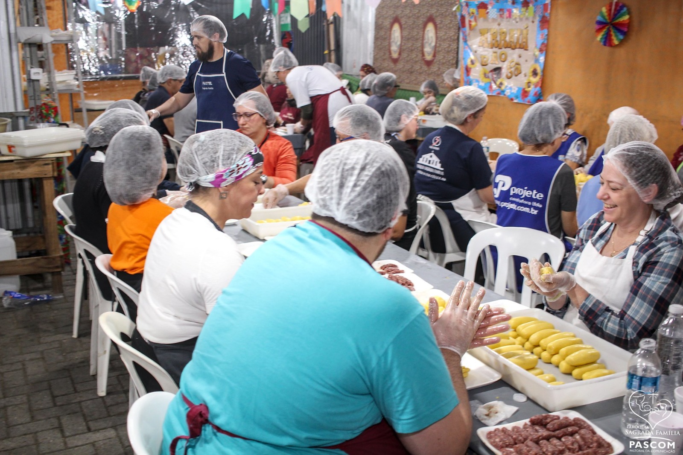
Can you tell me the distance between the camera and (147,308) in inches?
89.8

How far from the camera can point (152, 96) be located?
736 cm

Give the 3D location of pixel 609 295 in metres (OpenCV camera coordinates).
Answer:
(1.13, 0.29, 2.56)

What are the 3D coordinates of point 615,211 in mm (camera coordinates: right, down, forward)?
(1163, -68, 2568)

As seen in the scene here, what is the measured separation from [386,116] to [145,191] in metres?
2.51

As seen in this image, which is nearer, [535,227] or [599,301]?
[599,301]

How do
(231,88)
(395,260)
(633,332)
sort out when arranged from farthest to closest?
(231,88), (395,260), (633,332)

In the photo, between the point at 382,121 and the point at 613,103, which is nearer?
the point at 382,121

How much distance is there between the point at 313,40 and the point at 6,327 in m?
10.3

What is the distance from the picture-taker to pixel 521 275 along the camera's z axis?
3.77 meters

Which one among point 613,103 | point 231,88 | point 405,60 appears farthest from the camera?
point 405,60

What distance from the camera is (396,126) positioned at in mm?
4949

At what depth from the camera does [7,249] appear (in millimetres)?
5137

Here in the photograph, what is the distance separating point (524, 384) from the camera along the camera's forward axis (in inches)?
76.5

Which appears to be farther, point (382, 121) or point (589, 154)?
point (589, 154)

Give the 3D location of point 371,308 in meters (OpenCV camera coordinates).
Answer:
(0.07, 0.19, 1.39)

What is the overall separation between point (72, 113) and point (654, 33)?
7.89 meters

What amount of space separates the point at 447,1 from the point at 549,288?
801cm

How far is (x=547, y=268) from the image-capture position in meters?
2.51

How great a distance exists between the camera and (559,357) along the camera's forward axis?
83.0 inches

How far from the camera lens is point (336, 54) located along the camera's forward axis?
519 inches

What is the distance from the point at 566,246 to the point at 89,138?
10.3 ft

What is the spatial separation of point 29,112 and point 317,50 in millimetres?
8210
